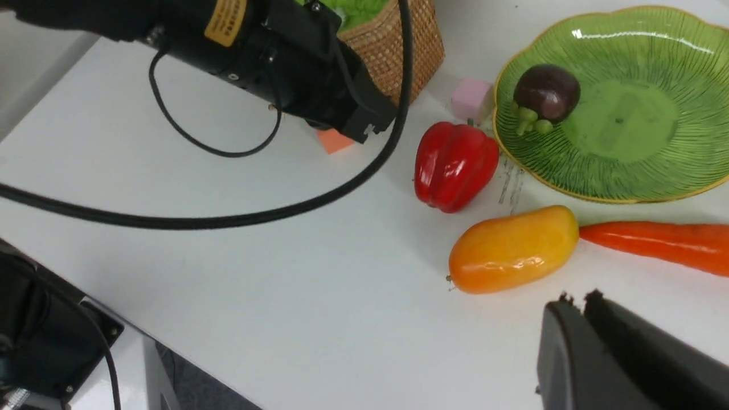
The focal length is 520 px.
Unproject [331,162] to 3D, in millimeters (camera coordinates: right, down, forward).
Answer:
(-52, -62, 618)

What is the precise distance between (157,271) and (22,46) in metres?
0.732

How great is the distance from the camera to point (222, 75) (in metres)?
0.297

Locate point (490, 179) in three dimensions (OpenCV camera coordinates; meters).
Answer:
(0.121, -0.036, 0.542)

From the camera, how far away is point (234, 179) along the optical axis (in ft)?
2.143

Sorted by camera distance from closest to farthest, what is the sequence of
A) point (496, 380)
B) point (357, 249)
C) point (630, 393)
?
point (630, 393) < point (496, 380) < point (357, 249)

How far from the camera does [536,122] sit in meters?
0.525

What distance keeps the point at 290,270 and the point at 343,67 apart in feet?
0.949

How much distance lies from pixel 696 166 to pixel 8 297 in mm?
635

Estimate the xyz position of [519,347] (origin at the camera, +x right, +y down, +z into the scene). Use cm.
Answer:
(12.4, 11.4, 44.5)

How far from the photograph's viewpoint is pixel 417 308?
490 millimetres

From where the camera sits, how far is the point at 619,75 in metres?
0.556

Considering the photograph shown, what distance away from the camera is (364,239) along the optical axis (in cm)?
54.8

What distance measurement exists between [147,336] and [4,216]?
36.3 cm

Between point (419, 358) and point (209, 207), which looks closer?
point (419, 358)

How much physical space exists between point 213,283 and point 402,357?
237 mm

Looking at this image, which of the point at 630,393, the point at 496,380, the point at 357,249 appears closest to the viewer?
the point at 630,393

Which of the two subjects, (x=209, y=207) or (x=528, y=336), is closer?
(x=528, y=336)

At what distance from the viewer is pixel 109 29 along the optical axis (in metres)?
0.249

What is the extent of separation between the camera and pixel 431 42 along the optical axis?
0.605m

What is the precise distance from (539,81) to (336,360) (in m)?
0.333

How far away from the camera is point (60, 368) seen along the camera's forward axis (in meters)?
0.523

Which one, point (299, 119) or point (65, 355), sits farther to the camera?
point (299, 119)
